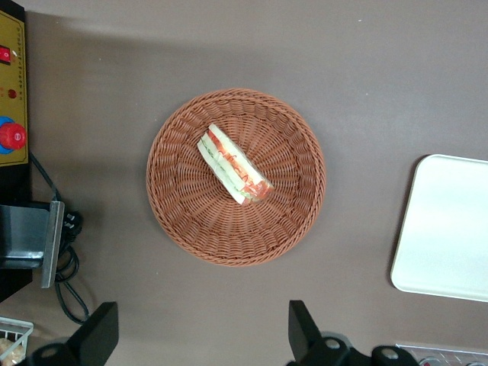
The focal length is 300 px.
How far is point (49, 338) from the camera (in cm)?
60.3
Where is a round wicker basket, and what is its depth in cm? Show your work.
Pixel: (179, 228)
Opposite edges: (146, 177), (325, 177)
Size in pixels = 325 - 146 = 179 px
Actual size ≈ 29.3 cm
Depth = focal length × actual size / size in pixels = 300 × 29.3 / 179 = 49.1 cm
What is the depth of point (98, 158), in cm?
53.4
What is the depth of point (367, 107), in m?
0.52
